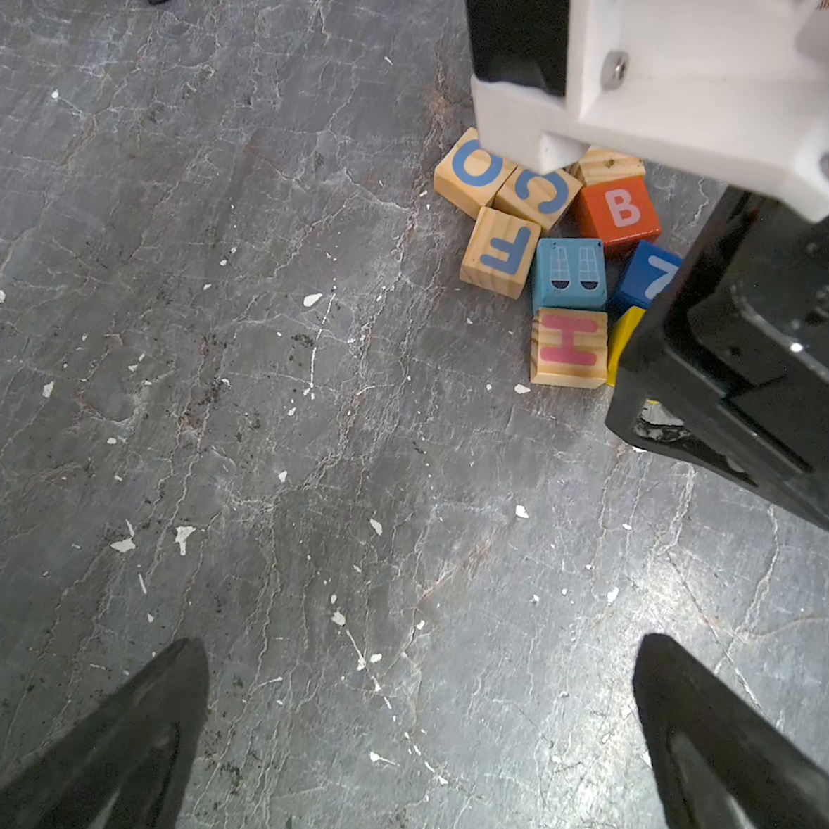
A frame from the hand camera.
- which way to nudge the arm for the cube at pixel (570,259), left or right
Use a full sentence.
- In this image, the cube at pixel (570,259) sits on the gripper's right.
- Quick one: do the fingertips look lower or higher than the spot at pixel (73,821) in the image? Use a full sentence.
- In the image, the fingertips appear higher than the spot at pixel (73,821).
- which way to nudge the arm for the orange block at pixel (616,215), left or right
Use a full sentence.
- In this image, the orange block at pixel (616,215) sits on the gripper's right.
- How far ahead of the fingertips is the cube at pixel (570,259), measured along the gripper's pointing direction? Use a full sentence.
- The gripper's remaining advance to be level with the cube at pixel (570,259) is 15.0 cm.
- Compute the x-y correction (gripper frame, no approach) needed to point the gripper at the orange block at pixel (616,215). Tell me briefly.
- Move the gripper 9.0 cm right and 6.2 cm up.
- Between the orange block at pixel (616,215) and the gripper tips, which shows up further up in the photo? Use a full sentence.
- In the photo, the orange block at pixel (616,215) appears further up.
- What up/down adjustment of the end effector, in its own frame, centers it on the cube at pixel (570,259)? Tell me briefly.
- It's 4.7 cm up in the gripper's frame.
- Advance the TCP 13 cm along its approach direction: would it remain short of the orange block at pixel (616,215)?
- yes
